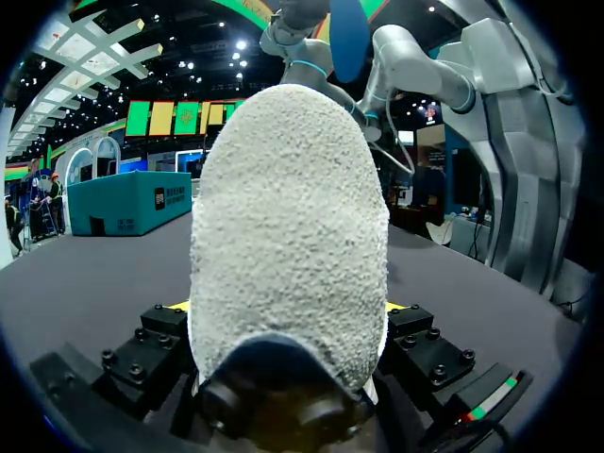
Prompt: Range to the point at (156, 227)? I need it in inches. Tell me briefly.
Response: The estimated depth of the point at (156, 227) from the camera is 16.1 in.

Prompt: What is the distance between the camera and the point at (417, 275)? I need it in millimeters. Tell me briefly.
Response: The camera is separated from the point at (417, 275) by 213 mm.

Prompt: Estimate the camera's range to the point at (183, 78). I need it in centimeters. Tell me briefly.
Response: The camera sees the point at (183, 78) at a depth of 367.5 cm.

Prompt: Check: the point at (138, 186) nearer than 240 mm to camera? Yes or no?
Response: No

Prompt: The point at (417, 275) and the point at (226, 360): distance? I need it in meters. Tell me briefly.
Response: The point at (417, 275) and the point at (226, 360) sit about 0.242 m from each other.

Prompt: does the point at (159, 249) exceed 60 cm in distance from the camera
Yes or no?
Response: No

